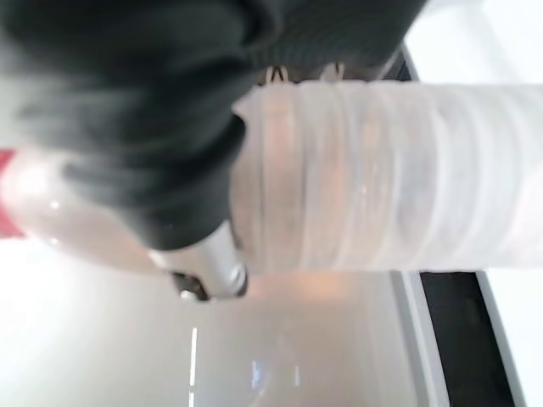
How far does the surface at 349,57 lie from the point of view of this shot? No need to be exact. Answer in a sentence.
The surface at 349,57 lies at roughly 63 mm from the camera.
What distance separates the surface at 98,264 from the camera? No need to be exact. Answer in a sentence.
Seen from the camera, the surface at 98,264 lies at a depth of 108 mm.
Let me know how far beyond the surface at 144,151 the surface at 61,233 sits along the viewing direction. No need to be exact. Answer in a sentence.
Taking the surface at 144,151 as the reference, the surface at 61,233 is farther away by 47 mm.
